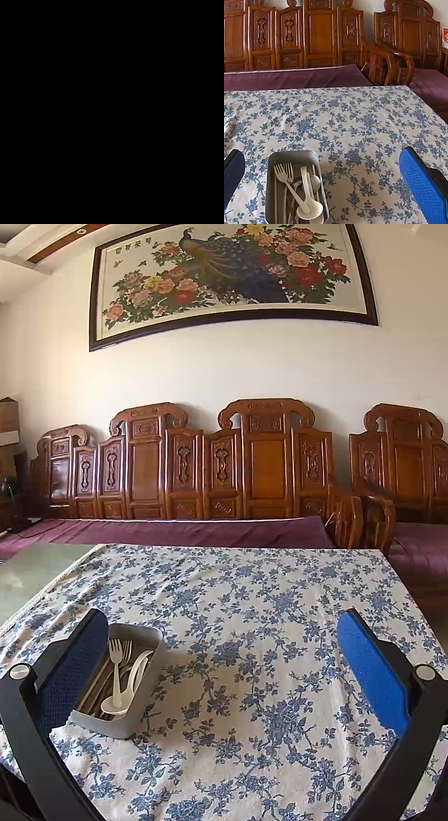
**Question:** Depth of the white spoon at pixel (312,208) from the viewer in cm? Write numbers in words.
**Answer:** Thirty-seven centimetres.

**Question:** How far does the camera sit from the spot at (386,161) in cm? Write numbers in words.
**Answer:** Fifty-three centimetres.

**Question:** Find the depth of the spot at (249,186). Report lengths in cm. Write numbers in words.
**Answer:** Forty-two centimetres.

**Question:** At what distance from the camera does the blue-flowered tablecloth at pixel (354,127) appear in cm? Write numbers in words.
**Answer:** Sixty-six centimetres.

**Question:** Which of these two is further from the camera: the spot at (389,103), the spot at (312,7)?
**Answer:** The spot at (312,7).

